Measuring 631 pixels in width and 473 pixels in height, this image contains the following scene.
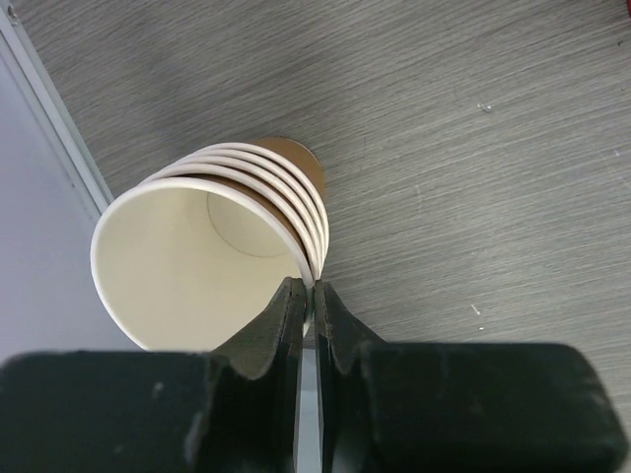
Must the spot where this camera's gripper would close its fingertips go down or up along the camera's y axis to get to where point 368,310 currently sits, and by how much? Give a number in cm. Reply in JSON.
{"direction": "down", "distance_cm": 3.9}

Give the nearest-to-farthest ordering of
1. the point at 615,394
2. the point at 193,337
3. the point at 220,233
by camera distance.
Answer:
the point at 193,337 → the point at 220,233 → the point at 615,394

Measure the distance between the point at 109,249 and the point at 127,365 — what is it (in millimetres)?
130

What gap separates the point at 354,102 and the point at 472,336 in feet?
0.645

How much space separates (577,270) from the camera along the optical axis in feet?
0.873

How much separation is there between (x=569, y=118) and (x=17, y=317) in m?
0.402

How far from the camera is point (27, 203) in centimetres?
31.5

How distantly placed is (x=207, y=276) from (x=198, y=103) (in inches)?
5.39

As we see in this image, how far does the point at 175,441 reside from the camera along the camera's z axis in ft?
0.096

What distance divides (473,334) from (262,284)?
184mm

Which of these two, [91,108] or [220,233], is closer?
[220,233]

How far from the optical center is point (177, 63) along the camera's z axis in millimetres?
261

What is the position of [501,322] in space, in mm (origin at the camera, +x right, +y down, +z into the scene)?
(140, 64, 291)

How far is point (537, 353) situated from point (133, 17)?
306 mm

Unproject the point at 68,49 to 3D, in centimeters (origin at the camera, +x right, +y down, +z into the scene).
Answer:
(-17.5, -13.4, 27.1)

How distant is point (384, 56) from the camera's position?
0.781 ft

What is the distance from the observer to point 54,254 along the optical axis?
32.6 cm

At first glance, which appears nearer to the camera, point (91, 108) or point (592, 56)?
point (592, 56)

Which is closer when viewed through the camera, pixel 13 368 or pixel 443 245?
pixel 13 368

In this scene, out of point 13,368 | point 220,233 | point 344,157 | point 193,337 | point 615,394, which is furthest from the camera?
point 615,394

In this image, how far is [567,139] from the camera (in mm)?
237

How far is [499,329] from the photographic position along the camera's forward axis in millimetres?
293

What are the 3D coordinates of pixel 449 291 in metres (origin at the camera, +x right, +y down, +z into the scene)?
(0.099, 0.039, 0.289)

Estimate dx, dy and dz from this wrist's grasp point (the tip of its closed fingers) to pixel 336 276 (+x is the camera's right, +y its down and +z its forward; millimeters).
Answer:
(19, 11, 150)

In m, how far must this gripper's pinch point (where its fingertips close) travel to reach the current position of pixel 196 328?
0.063

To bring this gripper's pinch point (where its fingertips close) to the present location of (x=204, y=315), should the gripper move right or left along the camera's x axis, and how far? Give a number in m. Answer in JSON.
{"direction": "left", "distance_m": 0.050}

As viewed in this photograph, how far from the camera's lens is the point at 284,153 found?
0.218 m
